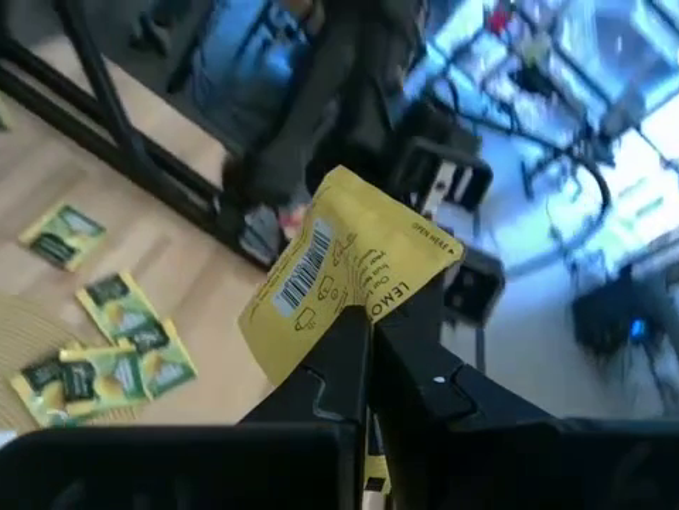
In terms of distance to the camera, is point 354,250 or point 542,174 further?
point 542,174

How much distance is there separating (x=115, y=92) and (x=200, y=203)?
0.175 meters

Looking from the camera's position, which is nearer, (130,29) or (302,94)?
(302,94)

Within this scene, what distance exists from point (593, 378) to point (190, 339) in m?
3.321

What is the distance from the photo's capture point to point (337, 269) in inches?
4.72

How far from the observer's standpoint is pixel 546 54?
11.582 ft

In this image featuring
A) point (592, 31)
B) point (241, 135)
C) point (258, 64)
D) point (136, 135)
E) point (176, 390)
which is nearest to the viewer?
point (176, 390)

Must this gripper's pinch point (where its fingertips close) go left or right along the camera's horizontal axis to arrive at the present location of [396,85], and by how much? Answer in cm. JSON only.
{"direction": "right", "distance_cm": 4.6}

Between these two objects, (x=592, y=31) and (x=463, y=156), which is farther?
(x=592, y=31)

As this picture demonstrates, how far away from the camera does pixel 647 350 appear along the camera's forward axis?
325.8 centimetres

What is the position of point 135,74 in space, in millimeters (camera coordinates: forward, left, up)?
(1874, 842, 743)

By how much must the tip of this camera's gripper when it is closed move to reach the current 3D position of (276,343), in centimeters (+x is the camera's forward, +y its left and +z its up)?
(2.2, 2.7, -0.7)

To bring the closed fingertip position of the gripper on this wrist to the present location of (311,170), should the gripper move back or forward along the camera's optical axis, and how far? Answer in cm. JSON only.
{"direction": "forward", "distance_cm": 30.9}

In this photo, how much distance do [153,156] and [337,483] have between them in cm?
68.1

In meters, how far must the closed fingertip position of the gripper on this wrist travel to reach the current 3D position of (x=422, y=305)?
0.130

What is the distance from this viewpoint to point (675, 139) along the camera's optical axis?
3661 millimetres

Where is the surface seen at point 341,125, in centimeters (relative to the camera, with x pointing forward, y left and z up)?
(41.5, -0.2, 11.6)

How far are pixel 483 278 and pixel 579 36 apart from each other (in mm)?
3935

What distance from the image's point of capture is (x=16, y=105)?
1.874 feet

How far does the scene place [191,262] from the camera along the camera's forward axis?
608 mm

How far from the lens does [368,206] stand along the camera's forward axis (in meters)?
0.122

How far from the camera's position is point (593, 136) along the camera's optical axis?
147.69 inches

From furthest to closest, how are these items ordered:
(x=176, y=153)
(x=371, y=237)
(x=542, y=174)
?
1. (x=542, y=174)
2. (x=176, y=153)
3. (x=371, y=237)

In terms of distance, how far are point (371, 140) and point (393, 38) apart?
126mm

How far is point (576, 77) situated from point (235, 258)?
380.2cm

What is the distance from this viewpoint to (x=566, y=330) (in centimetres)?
332.9

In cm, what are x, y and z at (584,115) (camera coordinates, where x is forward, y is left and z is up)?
(369.0, -195.5, 111.2)
